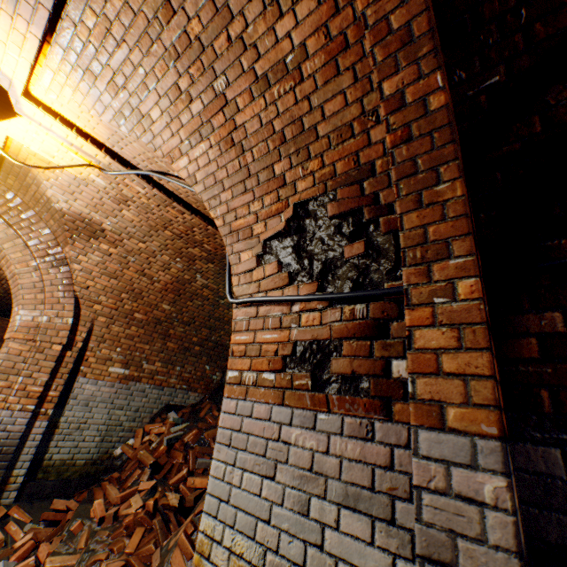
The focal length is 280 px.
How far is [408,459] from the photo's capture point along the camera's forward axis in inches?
46.2

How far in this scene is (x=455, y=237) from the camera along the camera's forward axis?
1140 millimetres

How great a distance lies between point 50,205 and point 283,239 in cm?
436

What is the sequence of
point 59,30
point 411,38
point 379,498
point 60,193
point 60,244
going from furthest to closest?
point 60,244 → point 60,193 → point 59,30 → point 411,38 → point 379,498

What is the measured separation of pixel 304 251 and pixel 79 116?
306cm

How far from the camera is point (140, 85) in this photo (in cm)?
246

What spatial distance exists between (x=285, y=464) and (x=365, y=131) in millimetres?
1914

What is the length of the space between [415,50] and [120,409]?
666 cm

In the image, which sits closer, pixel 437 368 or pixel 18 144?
pixel 437 368

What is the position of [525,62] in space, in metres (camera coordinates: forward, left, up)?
(1.21, -1.04, 0.95)

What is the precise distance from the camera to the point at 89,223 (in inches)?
182

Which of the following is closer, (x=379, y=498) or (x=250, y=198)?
(x=379, y=498)

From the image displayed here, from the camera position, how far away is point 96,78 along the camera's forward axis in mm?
2586

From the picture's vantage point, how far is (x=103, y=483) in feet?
14.0

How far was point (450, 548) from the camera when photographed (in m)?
0.84

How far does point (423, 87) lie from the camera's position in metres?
1.27

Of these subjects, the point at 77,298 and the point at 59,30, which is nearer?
the point at 59,30

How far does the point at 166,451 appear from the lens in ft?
15.4

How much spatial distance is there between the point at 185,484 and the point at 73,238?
4281mm

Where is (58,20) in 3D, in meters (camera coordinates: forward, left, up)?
(2.30, 1.82, 2.13)

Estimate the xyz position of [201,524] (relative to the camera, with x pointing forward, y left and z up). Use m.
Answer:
(1.69, 0.49, -1.44)

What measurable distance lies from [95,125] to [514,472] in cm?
429

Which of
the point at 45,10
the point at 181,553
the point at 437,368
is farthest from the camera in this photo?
the point at 181,553
